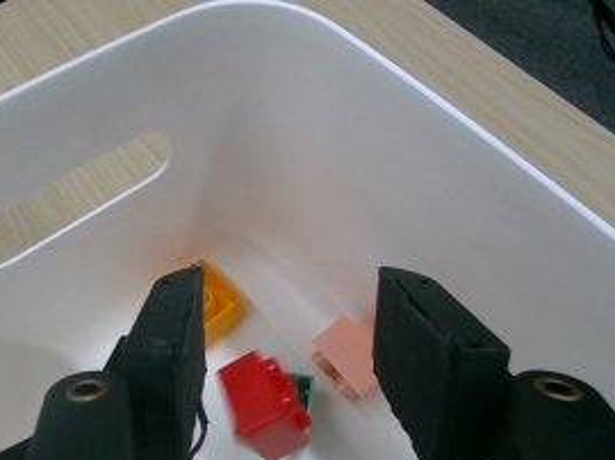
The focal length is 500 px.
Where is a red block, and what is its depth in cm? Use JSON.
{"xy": [269, 415], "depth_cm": 18.6}
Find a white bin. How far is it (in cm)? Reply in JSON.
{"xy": [331, 176], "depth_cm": 18.9}
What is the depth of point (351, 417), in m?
0.234
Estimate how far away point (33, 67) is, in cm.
35.3
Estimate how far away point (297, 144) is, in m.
0.191
